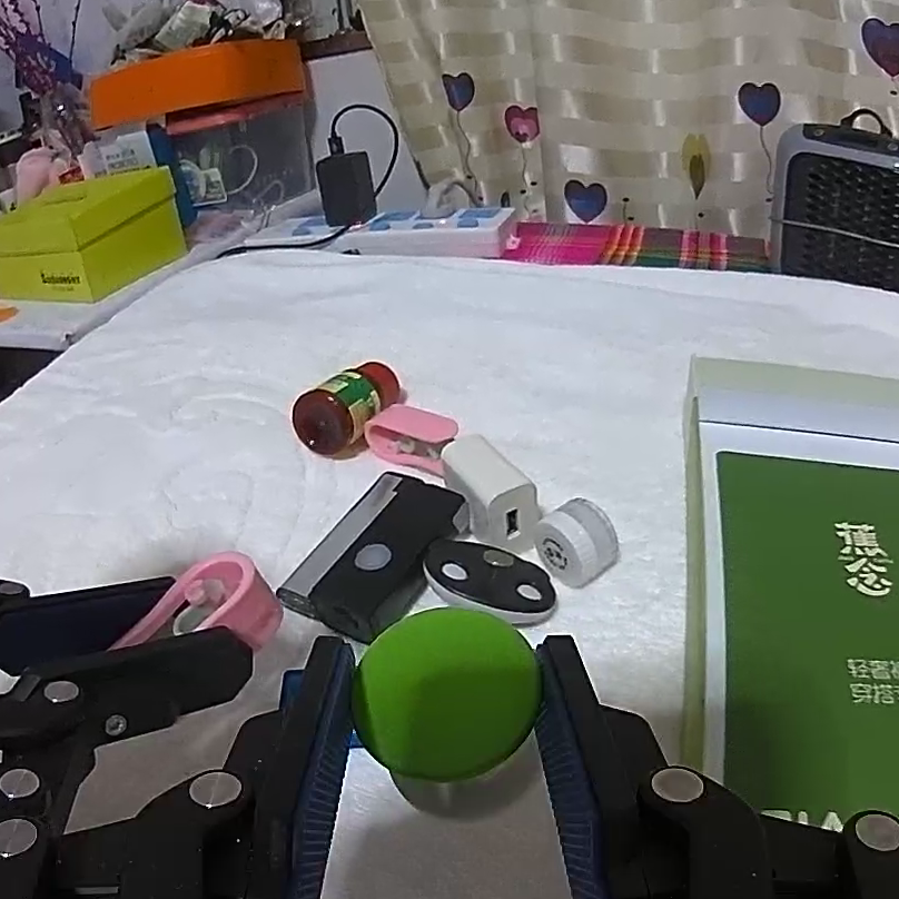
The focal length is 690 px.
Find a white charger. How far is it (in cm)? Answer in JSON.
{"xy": [505, 504], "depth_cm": 24.1}
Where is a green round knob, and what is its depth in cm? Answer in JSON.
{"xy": [450, 684], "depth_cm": 10.7}
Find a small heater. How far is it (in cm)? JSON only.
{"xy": [851, 218], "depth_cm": 36.4}
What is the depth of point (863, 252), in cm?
36.9
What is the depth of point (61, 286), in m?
0.646
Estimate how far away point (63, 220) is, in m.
0.589
